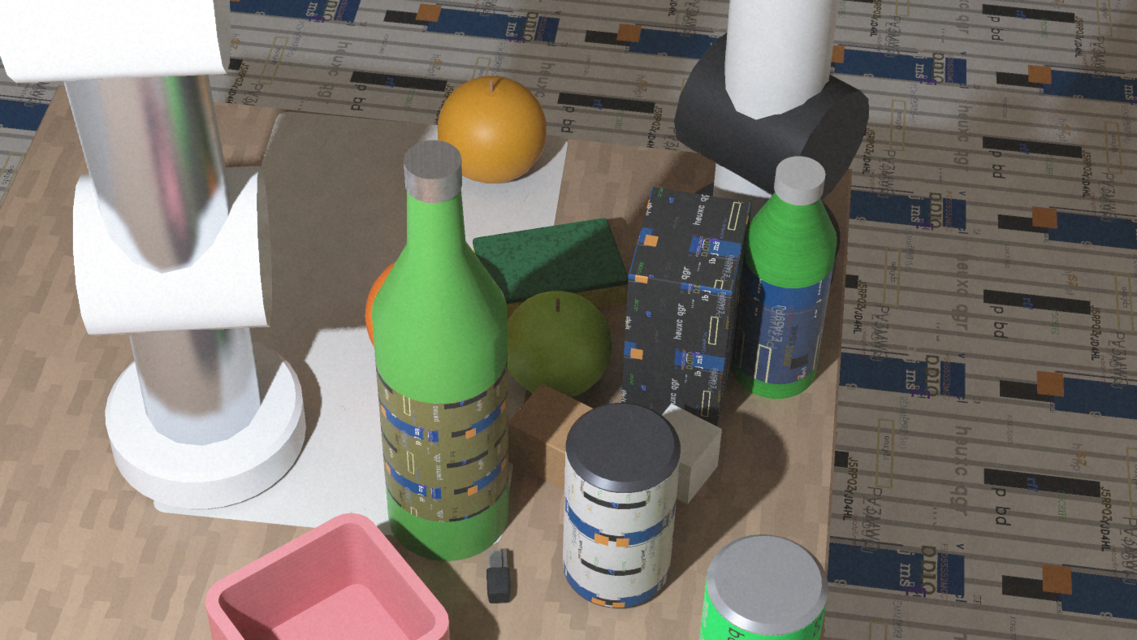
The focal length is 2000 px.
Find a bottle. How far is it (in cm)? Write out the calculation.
Pixel: (442, 374)
Edges: (375, 351), (507, 349)
Apparent span = sqrt((507 - 375)**2 + (351 - 349)**2) = 132 px
Actual span ~ 7.4 cm
Depth = focal length * actual span / apparent span = 2000 * 7.4 / 132 = 112.1 cm
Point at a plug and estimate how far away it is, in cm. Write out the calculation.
Pixel: (498, 577)
Edges: (498, 547), (498, 603)
Apparent span = 603 - 547 = 56 px
Actual span ~ 3.6 cm
Depth = focal length * actual span / apparent span = 2000 * 3.6 / 56 = 128.6 cm
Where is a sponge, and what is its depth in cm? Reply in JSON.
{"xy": [556, 262], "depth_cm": 137.2}
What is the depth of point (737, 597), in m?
1.070
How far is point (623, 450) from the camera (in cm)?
113.7
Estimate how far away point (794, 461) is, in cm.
129.0
